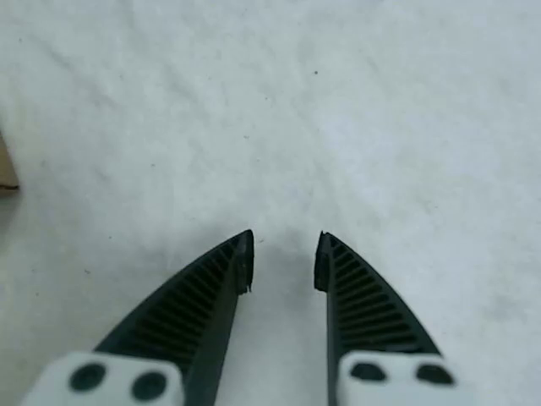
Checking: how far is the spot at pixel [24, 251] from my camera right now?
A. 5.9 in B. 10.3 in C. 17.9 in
A
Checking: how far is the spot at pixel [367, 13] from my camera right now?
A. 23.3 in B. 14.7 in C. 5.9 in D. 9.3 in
C
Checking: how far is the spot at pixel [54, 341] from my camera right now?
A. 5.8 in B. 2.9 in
A
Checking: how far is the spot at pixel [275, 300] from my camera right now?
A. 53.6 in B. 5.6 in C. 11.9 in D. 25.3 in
B
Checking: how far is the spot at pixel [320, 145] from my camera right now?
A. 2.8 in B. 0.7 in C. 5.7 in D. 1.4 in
C
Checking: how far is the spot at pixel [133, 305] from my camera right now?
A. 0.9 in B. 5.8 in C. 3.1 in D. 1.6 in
B
